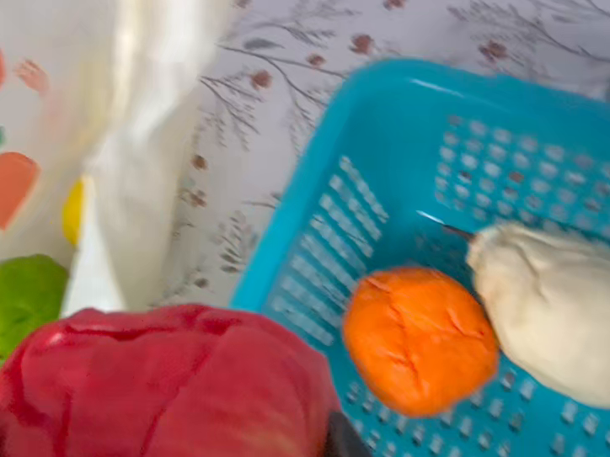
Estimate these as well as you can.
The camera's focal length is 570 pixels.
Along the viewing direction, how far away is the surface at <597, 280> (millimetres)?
approximately 292 millimetres
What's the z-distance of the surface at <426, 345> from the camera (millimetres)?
approximately 305 millimetres
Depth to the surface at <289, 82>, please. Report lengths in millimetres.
approximately 417 millimetres
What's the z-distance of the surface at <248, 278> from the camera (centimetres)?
approximately 27.5 centimetres
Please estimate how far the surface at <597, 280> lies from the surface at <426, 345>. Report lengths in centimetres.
approximately 7.5 centimetres
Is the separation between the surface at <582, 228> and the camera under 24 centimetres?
no
